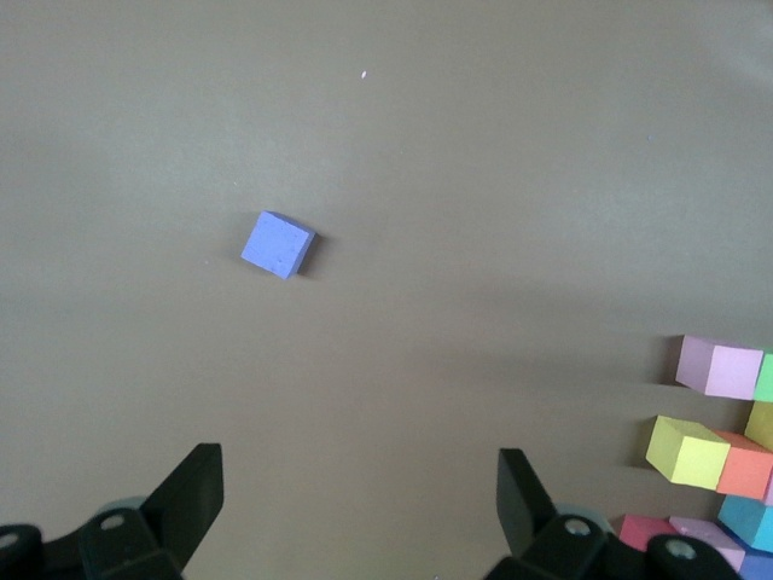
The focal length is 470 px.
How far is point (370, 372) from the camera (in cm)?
62.2
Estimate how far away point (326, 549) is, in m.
0.661
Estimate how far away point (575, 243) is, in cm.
59.7
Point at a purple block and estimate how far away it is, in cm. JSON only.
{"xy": [277, 244], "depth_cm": 53.8}
